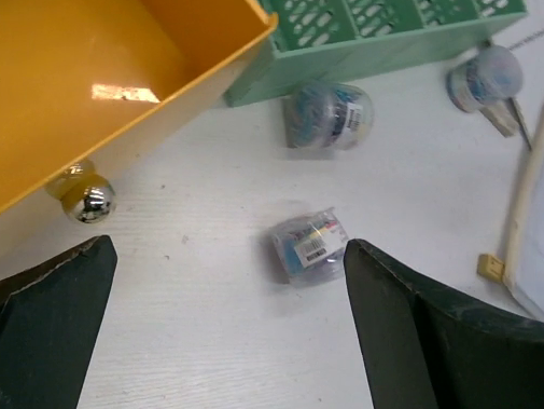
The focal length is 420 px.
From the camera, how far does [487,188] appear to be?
0.506 m

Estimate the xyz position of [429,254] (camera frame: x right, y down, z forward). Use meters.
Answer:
(0.161, 0.051, 0.446)

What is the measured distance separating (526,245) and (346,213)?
0.794 feet

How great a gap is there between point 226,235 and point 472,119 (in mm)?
350

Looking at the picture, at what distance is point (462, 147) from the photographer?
0.502 meters

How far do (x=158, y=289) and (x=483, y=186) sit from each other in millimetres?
389

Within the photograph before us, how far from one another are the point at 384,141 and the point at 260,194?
0.160 m

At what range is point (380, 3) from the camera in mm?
414

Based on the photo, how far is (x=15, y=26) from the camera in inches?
8.33

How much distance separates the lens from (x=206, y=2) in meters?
0.206

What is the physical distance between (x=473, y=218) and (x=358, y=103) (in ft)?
0.716

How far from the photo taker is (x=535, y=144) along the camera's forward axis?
550 mm

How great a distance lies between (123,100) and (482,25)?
0.372m

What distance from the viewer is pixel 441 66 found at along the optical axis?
514mm

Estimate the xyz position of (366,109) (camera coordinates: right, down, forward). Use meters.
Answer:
(0.081, -0.082, 0.370)

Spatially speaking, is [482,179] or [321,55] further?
[482,179]

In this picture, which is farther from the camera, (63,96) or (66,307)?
(63,96)

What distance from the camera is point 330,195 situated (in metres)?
0.403

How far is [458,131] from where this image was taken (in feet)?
1.654

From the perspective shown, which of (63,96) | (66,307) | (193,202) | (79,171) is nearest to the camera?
(66,307)

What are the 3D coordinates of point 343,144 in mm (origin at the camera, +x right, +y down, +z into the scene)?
(62, -53, 375)

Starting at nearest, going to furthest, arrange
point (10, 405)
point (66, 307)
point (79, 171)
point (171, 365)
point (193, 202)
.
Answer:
point (10, 405) → point (66, 307) → point (79, 171) → point (171, 365) → point (193, 202)
